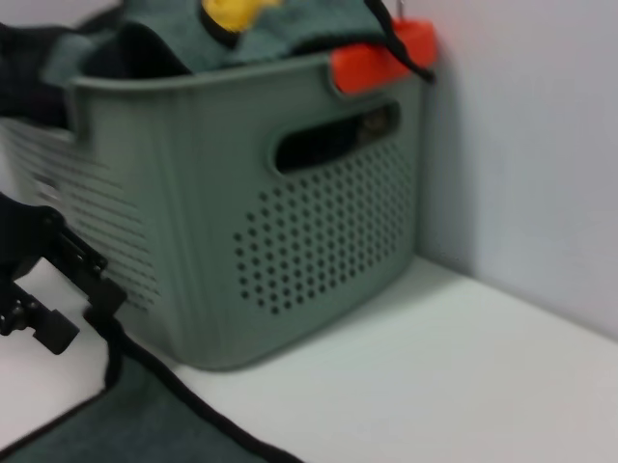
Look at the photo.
Prompt: What's nearer the camera in this picture, the box at (242, 213) or point (366, 303)? Format: JSON
Response: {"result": "box at (242, 213)"}

Prompt: Point to the wall, then give the depth in centimetres. Format: JSON
Response: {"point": [531, 145], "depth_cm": 42.2}

Prompt: Does point (508, 118) appear closer to the camera than point (5, 299) in this picture? Format: JSON
Response: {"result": false}

Prompt: From where this photo was taken, how far away is point (267, 341) (centimetres)? Format: JSON
Response: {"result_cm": 41.0}

Prompt: distance from camera to the towel at (146, 424) (centimetres)? Format: JSON
Response: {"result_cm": 35.2}

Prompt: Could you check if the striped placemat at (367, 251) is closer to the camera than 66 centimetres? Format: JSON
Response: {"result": null}

